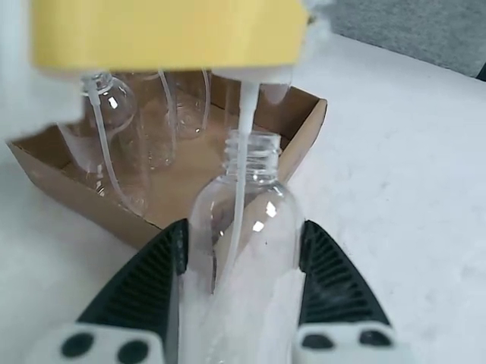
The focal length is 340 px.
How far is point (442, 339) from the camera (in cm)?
20.8
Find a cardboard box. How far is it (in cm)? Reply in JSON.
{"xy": [41, 153], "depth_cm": 22.2}
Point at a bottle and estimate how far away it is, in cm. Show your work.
Position in the image: (266, 272)
Opposite edges: (189, 246), (298, 248)
Span in pixels = √((298 − 189)² + (248 − 246)²) = 109 px
True span ≈ 4.1 cm
Depth = focal length × true span ÷ span in pixels = 340 × 4.1 ÷ 109 = 12.8 cm
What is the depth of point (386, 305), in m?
0.218
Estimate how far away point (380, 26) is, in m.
0.379
